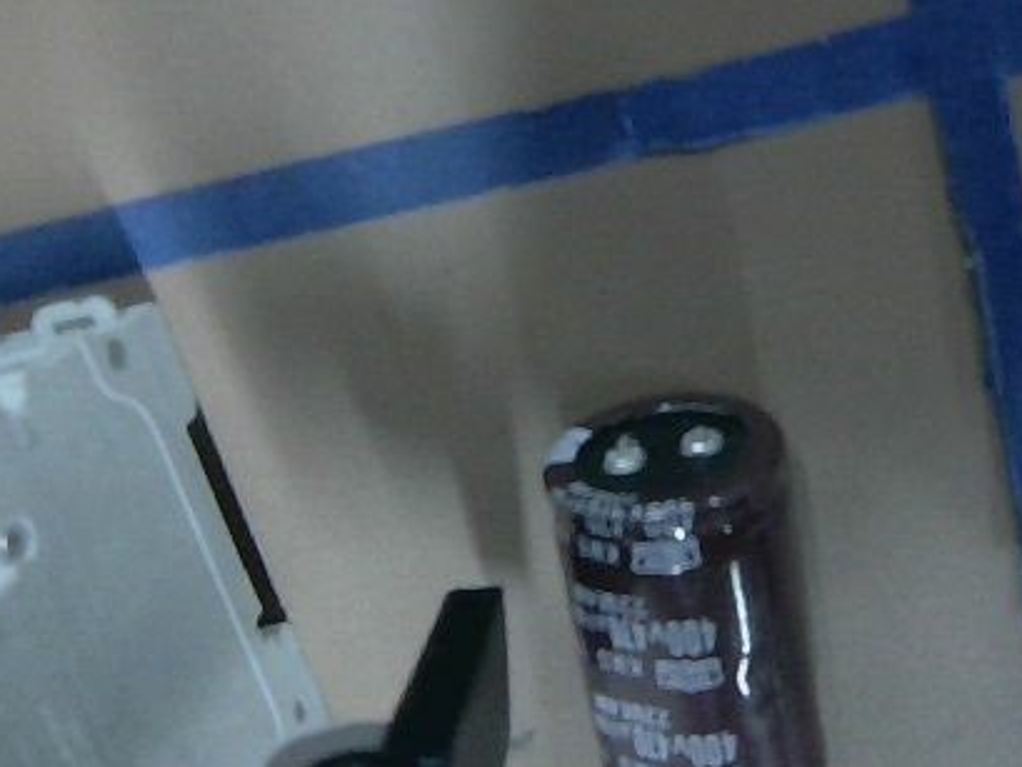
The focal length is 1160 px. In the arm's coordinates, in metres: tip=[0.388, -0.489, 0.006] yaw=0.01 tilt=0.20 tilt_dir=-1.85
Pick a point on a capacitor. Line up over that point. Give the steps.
Capacitor: pixel (688, 603)
Spot straight below the gripper: (768, 634)
Error right in the image ≈ -0.010 m
Error up in the image ≈ 0.021 m
Image right, in the arm's axes = (cos(yaw), sin(yaw)) = (cos(0.01), sin(0.01)) = (1.000, 0.010)
Image up, in the arm's axes = (-sin(yaw), cos(yaw)) = (-0.010, 1.000)
Move = error right × image right + error up × image up = -0.010 × (1.000, 0.010) + 0.021 × (-0.010, 1.000) = (-0.010, 0.021) m
New position = tip + move = (0.388, -0.489) + (-0.010, 0.021) = (0.378, -0.468) m
Length of the move = √((-0.010)² + 0.021²) = 0.023 m
Lined up to begin with (within 0.02 m)? 0.023 ≥ 0.02, so no
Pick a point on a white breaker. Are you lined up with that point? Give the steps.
White breaker: pixel (21, 590)
Spot straight below the gripper: (768, 634)
Error right in the image ≈ -0.079 m
Error up in the image ≈ 0.030 m
Image right, in the arm's axes = (cos(yaw), sin(yaw)) = (cos(0.01), sin(0.01)) = (1.000, 0.010)
Image up, in the arm's axes = (-sin(yaw), cos(yaw)) = (-0.010, 1.000)
Move = error right × image right + error up × image up = -0.079 × (1.000, 0.010) + 0.030 × (-0.010, 1.000) = (-0.079, 0.029) m
New position = tip + move = (0.388, -0.489) + (-0.079, 0.029) = (0.309, -0.460) m
Length of the move = √((-0.079)² + 0.029²) = 0.084 m
Lined up (within 0.02 m)? 0.084 ≥ 0.02, so no
